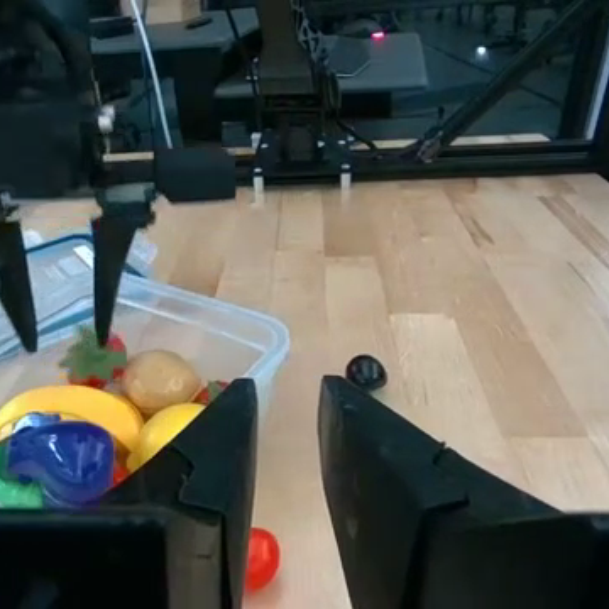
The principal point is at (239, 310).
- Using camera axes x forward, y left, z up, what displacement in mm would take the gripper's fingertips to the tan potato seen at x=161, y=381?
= (210, 56, -23)
